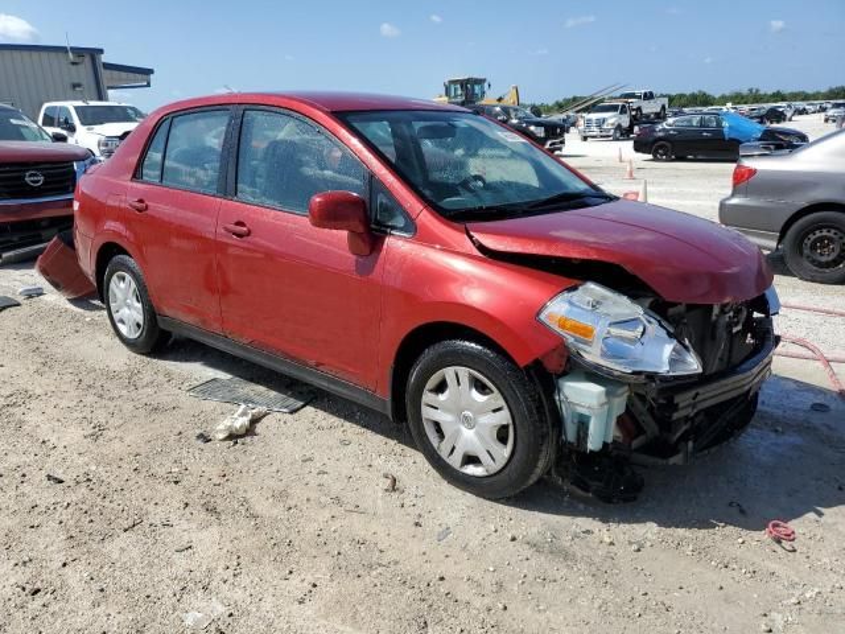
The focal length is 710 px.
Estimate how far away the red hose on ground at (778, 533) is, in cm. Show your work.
Opposite edges: (765, 531), (794, 531)
Physical span ≈ 12.2 cm
Span in the image = 794 − 765 = 29 px
Depth = focal length × physical span / span in the image = 710 × 12.2 / 29 = 298.7 cm
